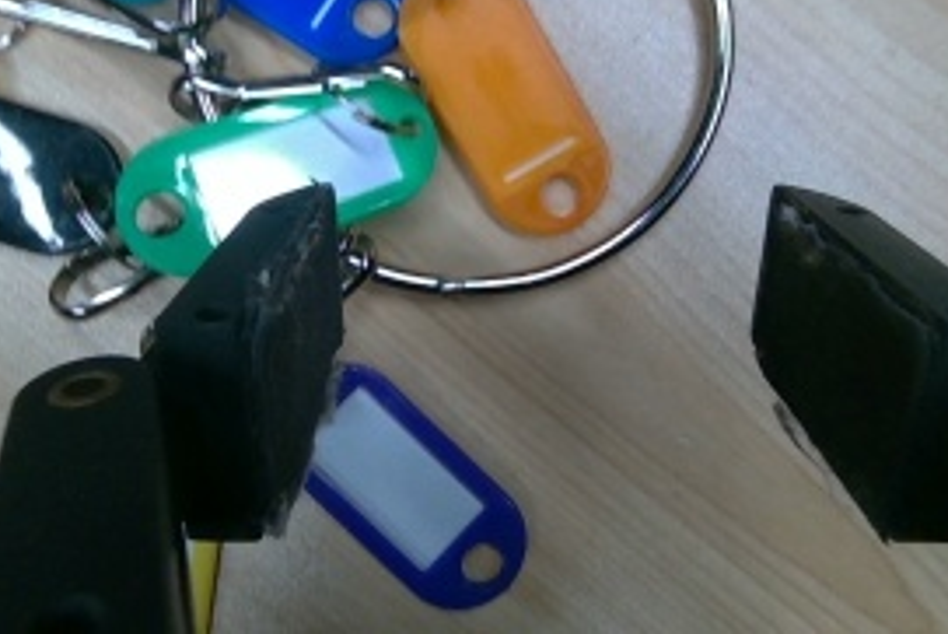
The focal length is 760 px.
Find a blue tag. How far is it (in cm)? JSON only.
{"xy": [425, 492], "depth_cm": 12.1}
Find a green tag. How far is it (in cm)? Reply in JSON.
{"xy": [274, 169], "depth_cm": 11.3}
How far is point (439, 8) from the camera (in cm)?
12.2
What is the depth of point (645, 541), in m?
0.128
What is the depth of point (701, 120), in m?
0.131
